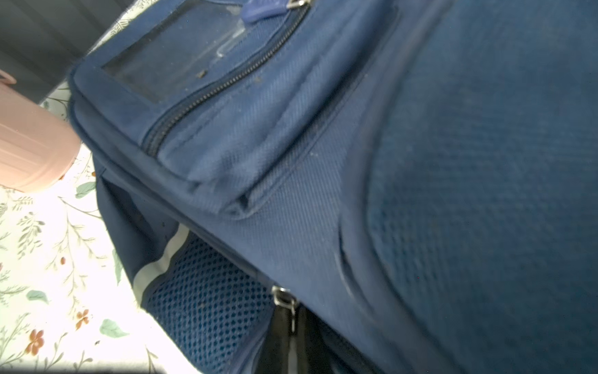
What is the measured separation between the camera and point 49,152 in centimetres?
24.5

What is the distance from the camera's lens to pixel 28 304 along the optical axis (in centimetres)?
21.4

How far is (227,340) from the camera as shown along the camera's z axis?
11.7cm

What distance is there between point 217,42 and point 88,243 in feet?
0.77

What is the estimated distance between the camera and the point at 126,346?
187mm

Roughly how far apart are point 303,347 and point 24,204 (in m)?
0.36

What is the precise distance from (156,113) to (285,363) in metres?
0.10

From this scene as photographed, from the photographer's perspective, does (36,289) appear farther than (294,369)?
Yes

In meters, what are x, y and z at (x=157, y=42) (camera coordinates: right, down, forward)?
(-0.080, -0.077, 0.130)

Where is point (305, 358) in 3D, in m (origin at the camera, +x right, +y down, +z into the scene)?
(0.002, 0.046, 0.066)

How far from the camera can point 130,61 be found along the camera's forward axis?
4.97 inches

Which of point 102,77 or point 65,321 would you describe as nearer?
point 102,77

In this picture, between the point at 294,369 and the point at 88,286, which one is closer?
the point at 294,369

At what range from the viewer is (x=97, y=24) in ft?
1.22

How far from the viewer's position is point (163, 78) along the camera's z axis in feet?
0.37

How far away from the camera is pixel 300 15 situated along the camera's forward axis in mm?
98

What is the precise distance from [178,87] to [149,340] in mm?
190
